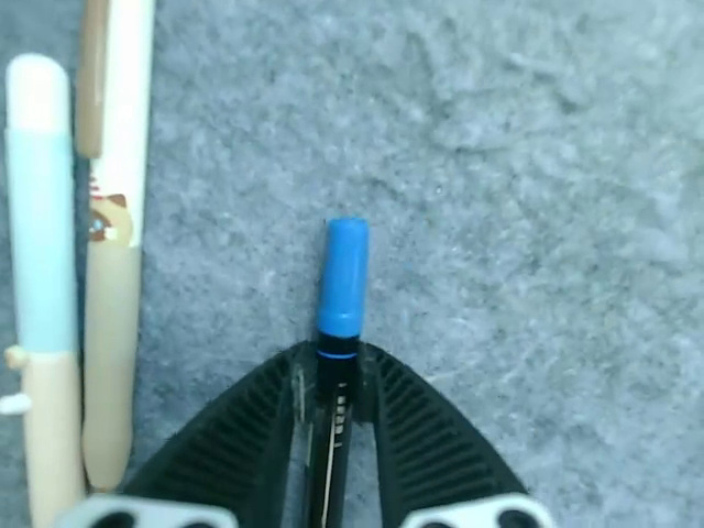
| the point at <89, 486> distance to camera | 5.0 inches |
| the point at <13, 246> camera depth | 4.3 inches |
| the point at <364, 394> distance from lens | 4.2 inches |
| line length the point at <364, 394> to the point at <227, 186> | 2.2 inches |
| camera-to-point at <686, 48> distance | 4.0 inches |
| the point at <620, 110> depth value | 4.2 inches |
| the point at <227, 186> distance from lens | 4.4 inches |
